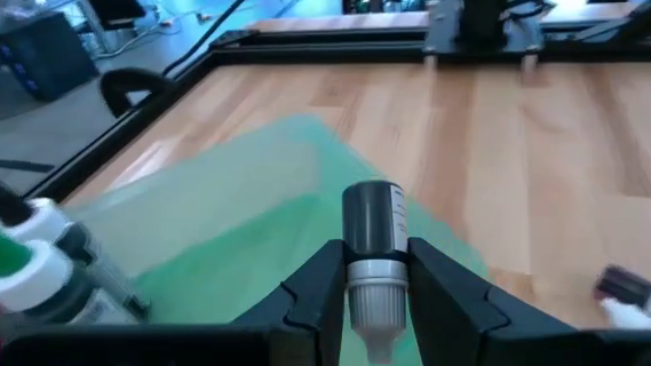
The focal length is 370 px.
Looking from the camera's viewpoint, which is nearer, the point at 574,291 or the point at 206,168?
the point at 574,291

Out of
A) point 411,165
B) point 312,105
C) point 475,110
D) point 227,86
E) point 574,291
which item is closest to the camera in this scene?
point 574,291

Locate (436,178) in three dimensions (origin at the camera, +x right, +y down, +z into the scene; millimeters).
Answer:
(89, -3, 294)

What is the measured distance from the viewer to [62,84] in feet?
9.158

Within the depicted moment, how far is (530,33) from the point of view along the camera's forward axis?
403 millimetres

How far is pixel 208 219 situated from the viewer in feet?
0.919

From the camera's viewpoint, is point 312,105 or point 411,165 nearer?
point 411,165

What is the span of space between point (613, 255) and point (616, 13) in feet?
1.190

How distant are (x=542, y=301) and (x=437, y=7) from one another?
1.428ft

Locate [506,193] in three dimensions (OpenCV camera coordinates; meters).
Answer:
(0.135, 0.008, 0.269)

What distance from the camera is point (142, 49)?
10.649ft

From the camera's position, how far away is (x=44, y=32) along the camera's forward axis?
2.656 metres

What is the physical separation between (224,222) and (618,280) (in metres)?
0.256

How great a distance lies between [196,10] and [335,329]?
4.194m

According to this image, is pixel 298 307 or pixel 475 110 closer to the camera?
pixel 298 307

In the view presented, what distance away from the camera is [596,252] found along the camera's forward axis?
22.0cm

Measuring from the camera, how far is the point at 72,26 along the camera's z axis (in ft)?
9.228

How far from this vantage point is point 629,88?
0.341 metres

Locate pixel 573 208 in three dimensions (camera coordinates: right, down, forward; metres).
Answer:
(0.173, 0.018, 0.248)

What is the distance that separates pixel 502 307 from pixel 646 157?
0.997 ft

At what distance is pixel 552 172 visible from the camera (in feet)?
0.908

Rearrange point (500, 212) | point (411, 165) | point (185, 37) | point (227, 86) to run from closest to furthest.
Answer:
point (500, 212)
point (411, 165)
point (227, 86)
point (185, 37)

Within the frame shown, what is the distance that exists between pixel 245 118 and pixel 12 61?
118.52 inches
